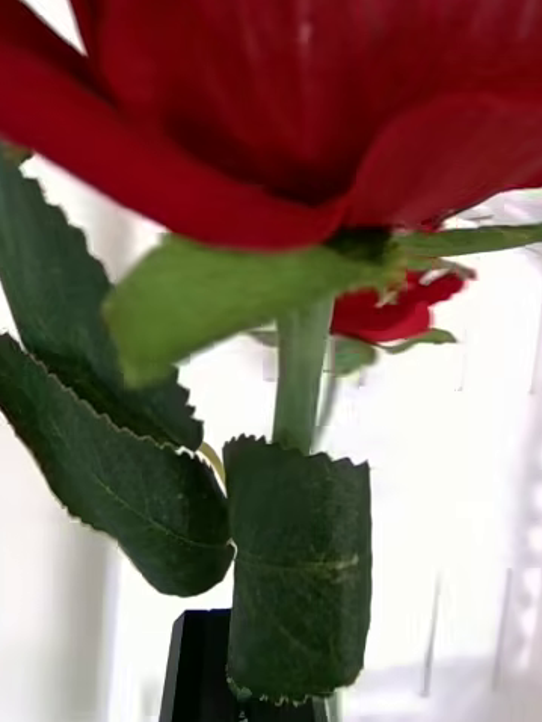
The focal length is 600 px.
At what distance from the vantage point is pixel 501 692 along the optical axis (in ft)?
1.208

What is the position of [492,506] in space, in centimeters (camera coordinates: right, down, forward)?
(12.7, 8.4, 35.4)

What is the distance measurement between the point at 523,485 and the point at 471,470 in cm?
3.6

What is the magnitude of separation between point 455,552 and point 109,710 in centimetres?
20.6

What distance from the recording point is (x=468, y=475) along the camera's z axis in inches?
13.68

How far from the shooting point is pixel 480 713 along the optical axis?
0.366 m

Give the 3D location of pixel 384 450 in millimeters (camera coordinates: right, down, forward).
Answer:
(61, 48, 330)

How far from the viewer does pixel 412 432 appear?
0.333 m

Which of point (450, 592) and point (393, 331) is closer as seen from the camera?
point (393, 331)

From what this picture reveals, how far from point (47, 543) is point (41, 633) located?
47 millimetres

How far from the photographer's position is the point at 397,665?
348 mm

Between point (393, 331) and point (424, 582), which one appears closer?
point (393, 331)

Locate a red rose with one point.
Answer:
[299, 27]

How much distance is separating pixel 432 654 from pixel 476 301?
20.4 cm

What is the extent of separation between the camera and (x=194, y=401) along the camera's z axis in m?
0.298

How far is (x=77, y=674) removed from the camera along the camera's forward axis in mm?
303

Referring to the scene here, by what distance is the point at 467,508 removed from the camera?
0.349 meters
